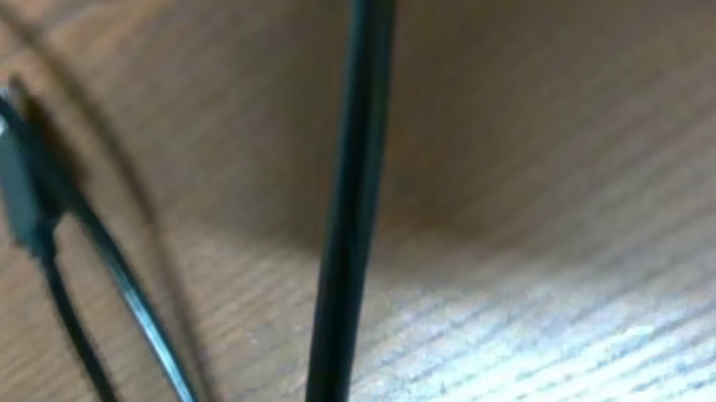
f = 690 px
How far into the scene is the spot at pixel (458,236), counting from the camera? No need to be exact. 15 cm.
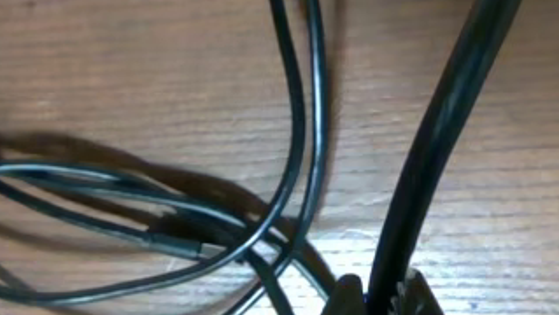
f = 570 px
How far into the scene is the spot at pixel (176,244), counting from the camera? No need to be exact. 21 cm.
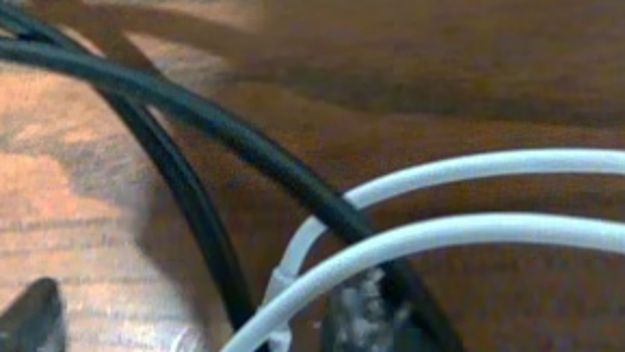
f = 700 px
How far into the scene is the spot at pixel (416,262), counting from the camera? No need to be exact. 11 cm.
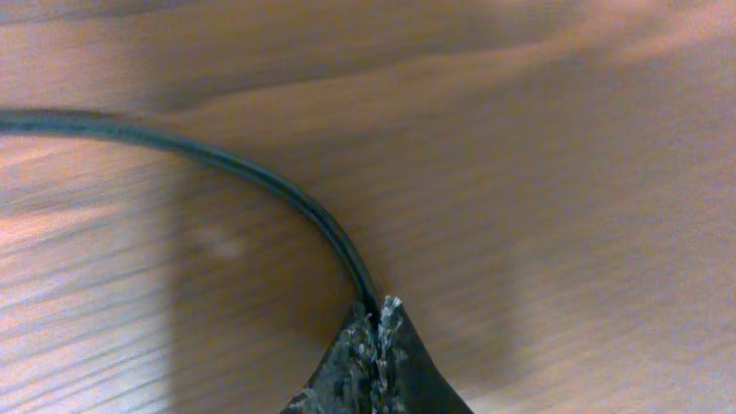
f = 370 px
How far into the scene is the spot at pixel (576,151), counting from the camera? No need to be exact. 11 cm.
